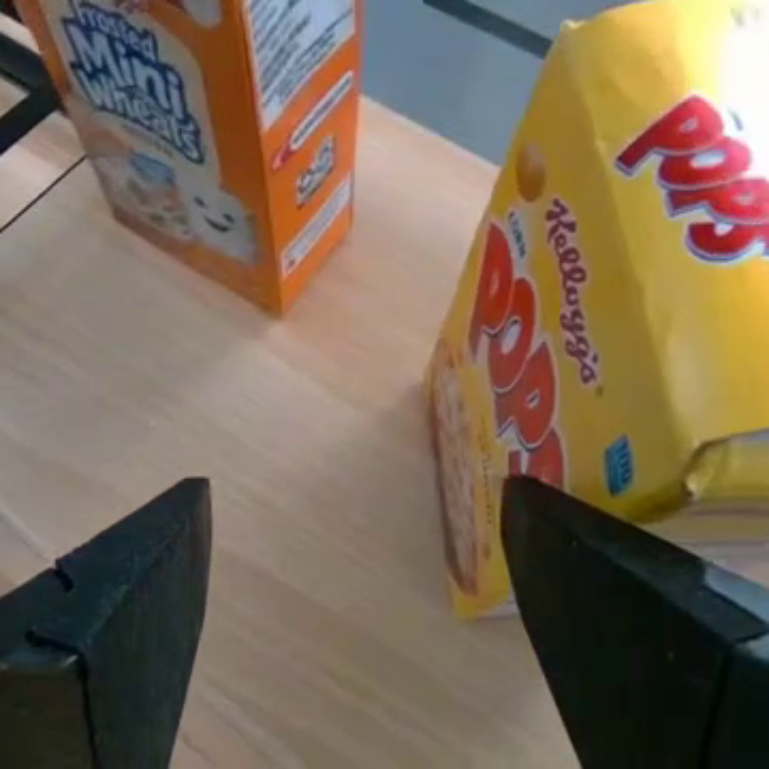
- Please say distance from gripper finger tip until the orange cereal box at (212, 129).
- 94 mm
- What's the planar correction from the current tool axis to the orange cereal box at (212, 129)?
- 30 mm left / 55 mm up
